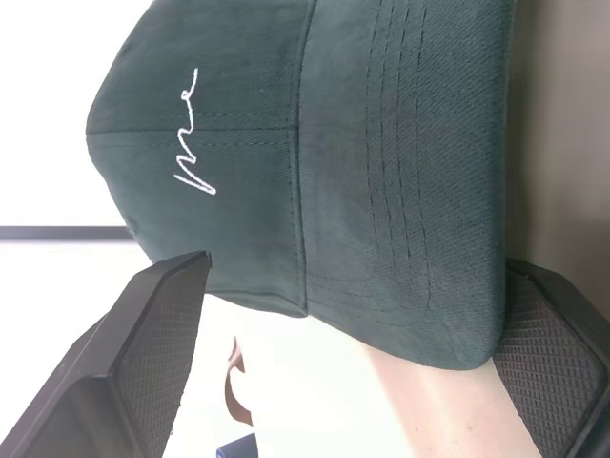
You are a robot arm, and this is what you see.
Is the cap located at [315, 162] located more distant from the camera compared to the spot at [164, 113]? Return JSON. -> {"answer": false}
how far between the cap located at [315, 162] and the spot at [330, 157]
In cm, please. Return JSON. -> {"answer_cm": 0.7}
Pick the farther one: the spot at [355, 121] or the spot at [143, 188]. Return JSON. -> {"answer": "spot at [143, 188]"}
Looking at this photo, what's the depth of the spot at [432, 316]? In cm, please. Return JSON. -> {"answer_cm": 9.1}
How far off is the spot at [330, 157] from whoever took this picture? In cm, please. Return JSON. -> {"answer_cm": 10.3}
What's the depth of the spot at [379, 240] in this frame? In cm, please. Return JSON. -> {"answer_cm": 9.7}
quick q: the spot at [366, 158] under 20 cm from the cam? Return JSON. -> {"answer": true}
